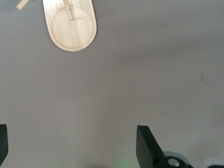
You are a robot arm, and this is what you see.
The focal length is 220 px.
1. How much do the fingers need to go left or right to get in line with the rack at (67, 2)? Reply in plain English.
The sideways correction needed to align the end effector with the rack at (67, 2) is 3.1 cm to the left.
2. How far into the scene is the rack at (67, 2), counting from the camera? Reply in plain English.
The distance between the lens and the rack at (67, 2) is 50.3 cm.
